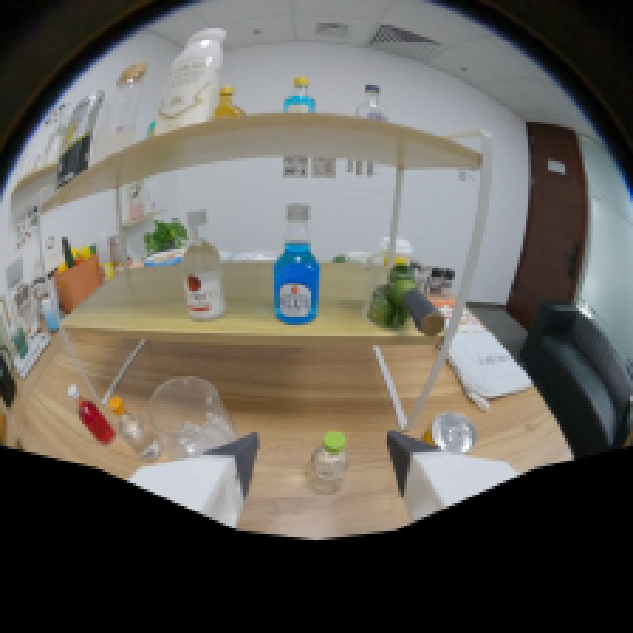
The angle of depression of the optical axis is 30 deg.
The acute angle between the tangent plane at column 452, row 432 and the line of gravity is 89 deg.
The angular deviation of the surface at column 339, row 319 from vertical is 90 deg.
